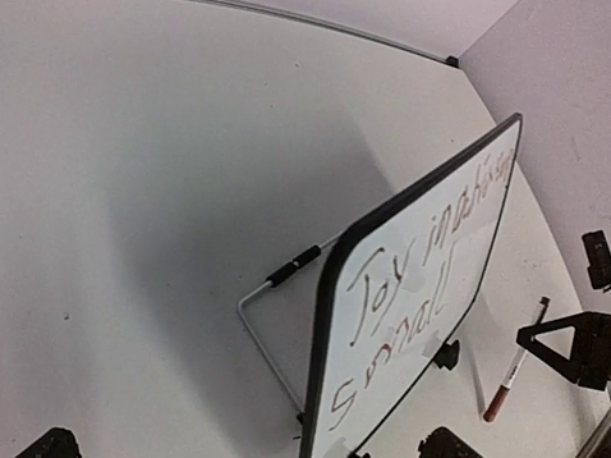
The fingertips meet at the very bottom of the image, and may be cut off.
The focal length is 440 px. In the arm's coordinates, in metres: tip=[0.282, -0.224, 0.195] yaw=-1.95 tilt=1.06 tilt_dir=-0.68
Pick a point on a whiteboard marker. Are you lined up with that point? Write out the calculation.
Whiteboard marker: at (513, 371)
Where the gripper would land if lowered vertically: (114, 455)
Error right in the picture ≈ 0.402 m
Error up in the picture ≈ 0.071 m
Picture right, in the arm's axes = (cos(yaw), sin(yaw)) = (cos(-1.95), sin(-1.95)) = (-0.370, -0.929)
Picture up, in the arm's axes = (-sin(yaw), cos(yaw)) = (0.929, -0.370)
Move = error right × picture right + error up × picture up = 0.402 × (-0.370, -0.929) + 0.071 × (0.929, -0.370) = (-0.083, -0.400) m
Goal = tip + move = (0.282, -0.224) + (-0.083, -0.400) = (0.199, -0.624) m
Length of the move = √((-0.083)² + (-0.400)²) = 0.409 m
Lined up (within 0.02 m)? 0.409 ≥ 0.02, so no
